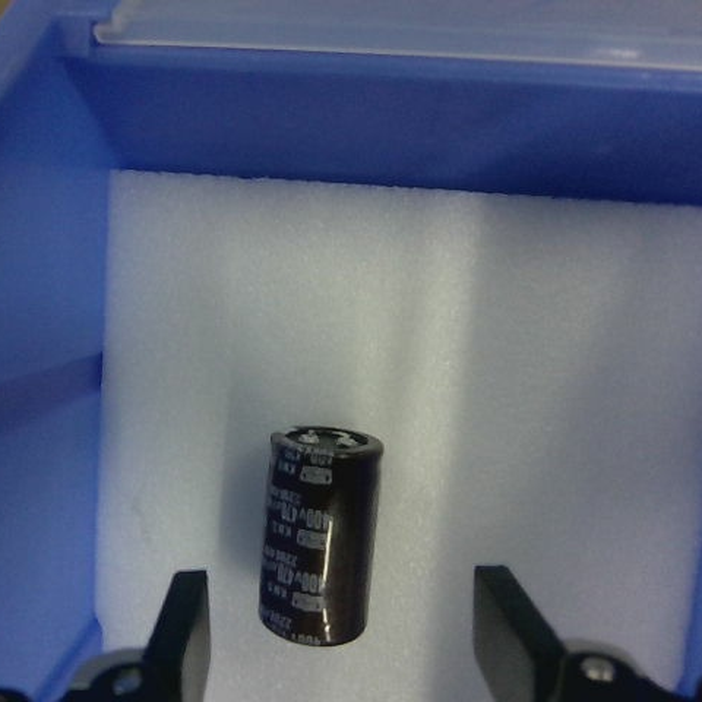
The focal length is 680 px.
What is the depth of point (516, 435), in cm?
20.5
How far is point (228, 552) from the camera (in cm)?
21.6
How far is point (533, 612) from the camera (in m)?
0.126
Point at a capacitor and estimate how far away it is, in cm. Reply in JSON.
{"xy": [322, 489], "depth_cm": 17.8}
